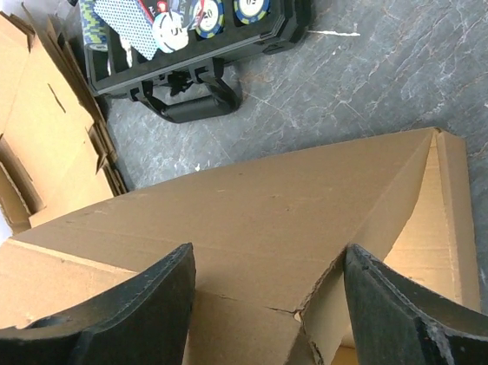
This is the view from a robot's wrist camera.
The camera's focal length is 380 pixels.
Input: Does going left move the gripper away from the chip @ (209, 26)?
A: Yes B: No
Output: B
Input: i want the chip @ (209, 26) where the box @ (271, 212) is. how far left/right, up/down and forward/back in camera terms?
A: 0.059 metres to the left; 0.175 metres up; 0.154 metres back B: 0.059 metres to the right; 0.175 metres up; 0.154 metres back C: 0.059 metres to the left; 0.175 metres down; 0.154 metres back D: 0.059 metres to the right; 0.175 metres down; 0.154 metres back
Output: D
